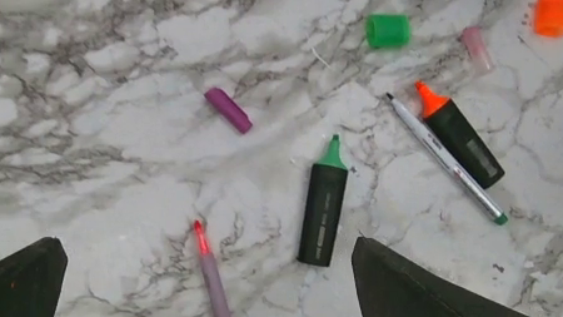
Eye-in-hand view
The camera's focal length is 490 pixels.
1. If the image were flipped top-to-bottom, would the stubby orange-tipped black marker at (462,135) lie to the left or right of the green-tipped black marker at (323,208)?
Right.
2. Keeping the stubby orange-tipped black marker at (462,135) visible while masking the green-tipped black marker at (323,208), from which side of the image should a card slide in: left or right?
Left.
3. Could the gripper sweep through the whole left half of the photo and hit the tiny bright green plastic cap at (388,30)?
No.
